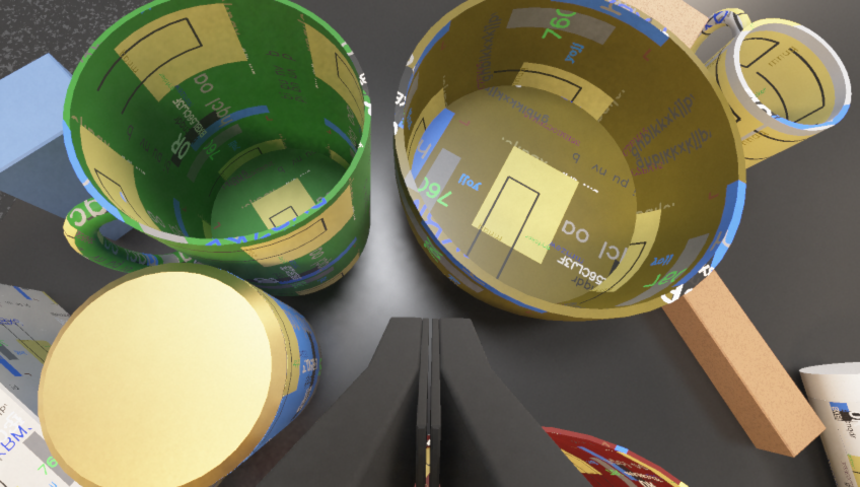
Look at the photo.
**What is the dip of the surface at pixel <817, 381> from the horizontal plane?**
around 83 deg

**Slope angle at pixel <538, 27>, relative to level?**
around 85 deg

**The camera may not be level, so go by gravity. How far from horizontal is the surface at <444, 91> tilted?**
around 76 deg

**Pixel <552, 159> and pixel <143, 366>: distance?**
around 26 centimeters

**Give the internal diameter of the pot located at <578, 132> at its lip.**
around 18 centimeters

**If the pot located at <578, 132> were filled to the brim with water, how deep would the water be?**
around 7 centimeters

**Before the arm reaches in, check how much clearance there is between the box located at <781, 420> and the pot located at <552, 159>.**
around 2 centimeters

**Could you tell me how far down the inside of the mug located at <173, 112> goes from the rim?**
around 12 centimeters

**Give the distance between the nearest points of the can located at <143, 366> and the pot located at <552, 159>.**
around 7 centimeters

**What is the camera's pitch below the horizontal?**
around 73 deg

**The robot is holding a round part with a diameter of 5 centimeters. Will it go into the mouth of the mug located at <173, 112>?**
yes

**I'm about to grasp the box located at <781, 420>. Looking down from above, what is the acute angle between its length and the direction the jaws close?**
around 58 deg

